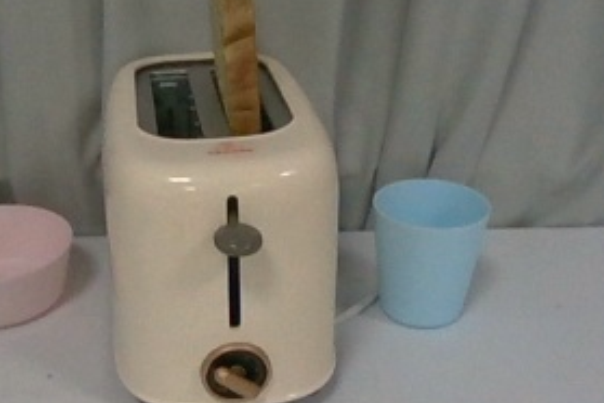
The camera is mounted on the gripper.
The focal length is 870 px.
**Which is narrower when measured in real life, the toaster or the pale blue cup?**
The pale blue cup.

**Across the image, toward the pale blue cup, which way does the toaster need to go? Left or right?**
Right.

